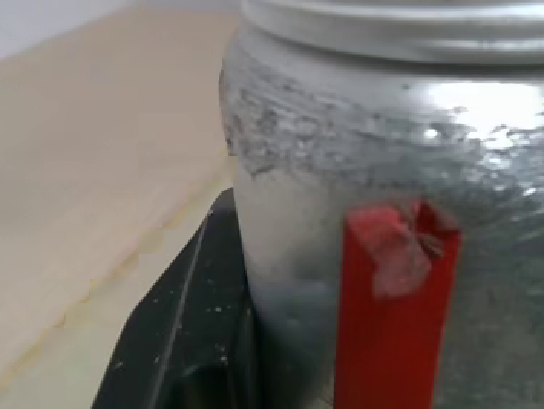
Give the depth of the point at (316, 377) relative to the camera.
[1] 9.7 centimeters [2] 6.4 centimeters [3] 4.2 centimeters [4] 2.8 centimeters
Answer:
[2]
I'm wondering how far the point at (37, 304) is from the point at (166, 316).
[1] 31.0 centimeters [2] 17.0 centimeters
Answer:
[1]
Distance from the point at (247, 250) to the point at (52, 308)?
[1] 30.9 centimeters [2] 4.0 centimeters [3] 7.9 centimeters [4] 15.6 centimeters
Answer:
[1]
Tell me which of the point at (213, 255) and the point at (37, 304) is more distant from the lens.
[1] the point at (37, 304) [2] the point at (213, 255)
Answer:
[1]
